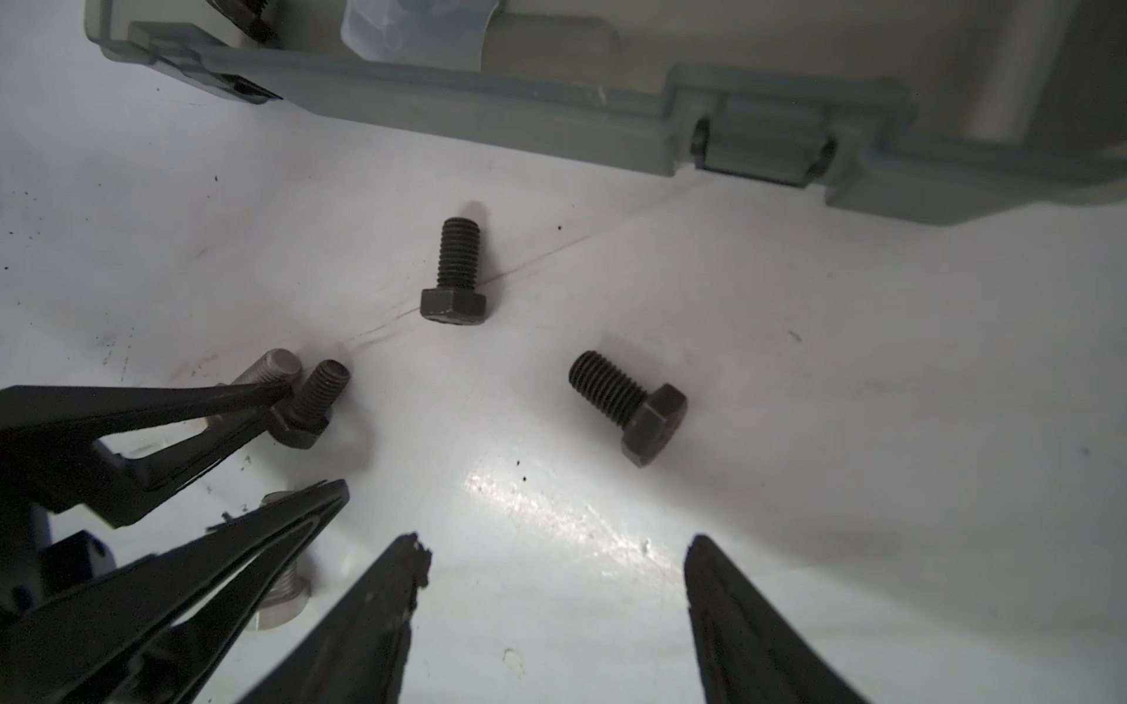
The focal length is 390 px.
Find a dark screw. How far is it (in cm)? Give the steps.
Pixel: (647, 416)
Edges: (575, 360), (670, 438)
Apparent size = sqrt((670 - 575)**2 + (438 - 360)**2) = 123 px
Real size ~ 3.5 cm
Depth = focal length * real size / apparent size = 390 * 3.5 / 123 = 11.1 cm
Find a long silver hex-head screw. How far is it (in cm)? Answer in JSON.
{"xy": [287, 597], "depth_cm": 17.4}
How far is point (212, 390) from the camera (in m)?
0.155
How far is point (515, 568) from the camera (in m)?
0.146
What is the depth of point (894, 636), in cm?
10.5
